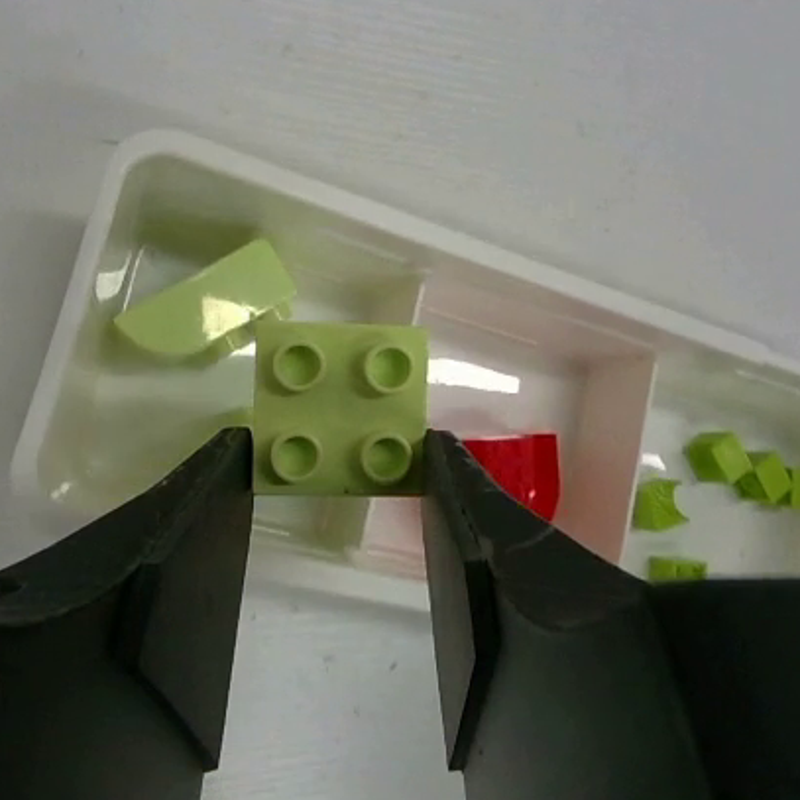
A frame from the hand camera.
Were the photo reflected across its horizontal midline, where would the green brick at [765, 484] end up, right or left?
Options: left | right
right
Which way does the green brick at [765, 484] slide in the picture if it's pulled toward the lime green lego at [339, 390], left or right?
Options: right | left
left
